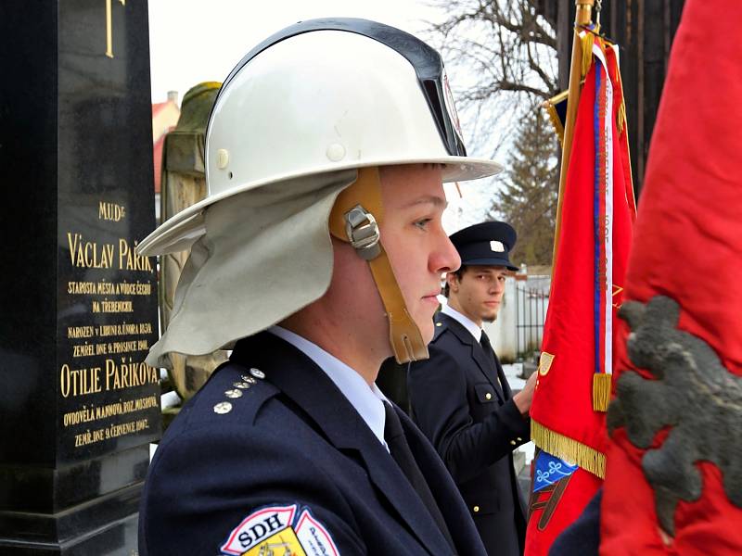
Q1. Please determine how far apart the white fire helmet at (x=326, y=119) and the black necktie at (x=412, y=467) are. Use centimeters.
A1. Roughly 35.9 cm

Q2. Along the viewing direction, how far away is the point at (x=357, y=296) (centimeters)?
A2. Roughly 112.6 cm

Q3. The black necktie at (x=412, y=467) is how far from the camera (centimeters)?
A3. Roughly 118.2 cm

